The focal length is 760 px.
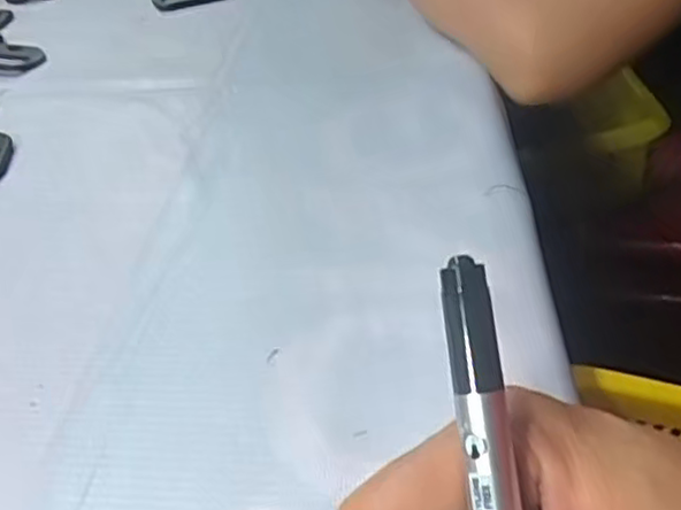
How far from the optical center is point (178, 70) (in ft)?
1.594

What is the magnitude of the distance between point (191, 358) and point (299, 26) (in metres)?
0.310

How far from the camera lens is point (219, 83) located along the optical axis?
1.544ft

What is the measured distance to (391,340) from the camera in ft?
0.940

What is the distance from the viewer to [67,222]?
362 millimetres

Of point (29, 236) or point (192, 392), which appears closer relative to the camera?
point (192, 392)

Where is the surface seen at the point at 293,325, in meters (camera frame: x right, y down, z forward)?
(-0.018, 0.028, 0.295)

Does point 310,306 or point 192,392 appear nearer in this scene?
point 192,392

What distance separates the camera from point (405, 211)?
0.344m

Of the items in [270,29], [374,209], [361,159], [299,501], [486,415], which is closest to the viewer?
[486,415]

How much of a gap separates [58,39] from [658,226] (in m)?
0.534

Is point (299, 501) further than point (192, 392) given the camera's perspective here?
No

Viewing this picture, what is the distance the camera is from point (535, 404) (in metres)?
0.167

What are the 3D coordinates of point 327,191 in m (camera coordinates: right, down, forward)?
(-0.006, -0.031, 0.363)

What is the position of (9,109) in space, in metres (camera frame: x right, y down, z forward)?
(-0.201, -0.088, 0.450)

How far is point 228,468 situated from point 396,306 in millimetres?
94

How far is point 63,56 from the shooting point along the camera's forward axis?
1.687ft

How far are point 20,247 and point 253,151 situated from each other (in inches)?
4.98

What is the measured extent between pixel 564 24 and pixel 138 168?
25.1 cm

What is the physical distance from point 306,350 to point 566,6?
269mm

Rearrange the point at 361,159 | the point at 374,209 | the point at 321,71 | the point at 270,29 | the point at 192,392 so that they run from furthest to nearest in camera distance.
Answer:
the point at 270,29 → the point at 321,71 → the point at 361,159 → the point at 374,209 → the point at 192,392

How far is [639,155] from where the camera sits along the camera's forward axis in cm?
69.4

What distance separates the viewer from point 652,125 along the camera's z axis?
66.2 centimetres
